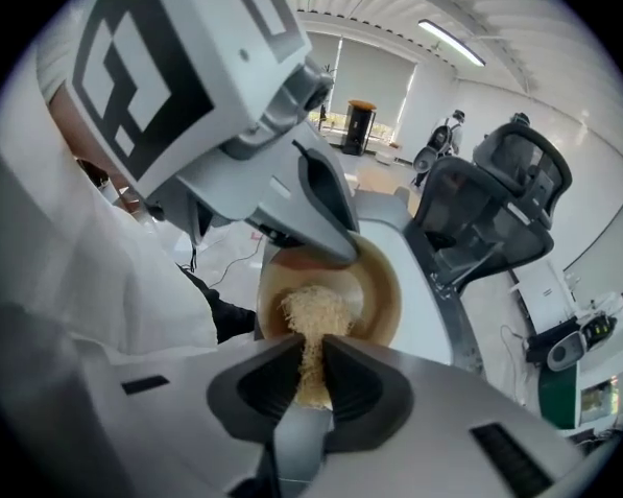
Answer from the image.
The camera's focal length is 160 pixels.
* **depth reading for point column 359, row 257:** 13.8 centimeters
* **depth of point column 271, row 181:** 8.1 centimeters
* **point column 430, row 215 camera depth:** 45.6 centimeters
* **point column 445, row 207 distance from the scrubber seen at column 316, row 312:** 54.2 centimeters
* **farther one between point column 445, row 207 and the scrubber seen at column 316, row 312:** Point column 445, row 207
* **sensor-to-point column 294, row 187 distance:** 9.4 centimeters
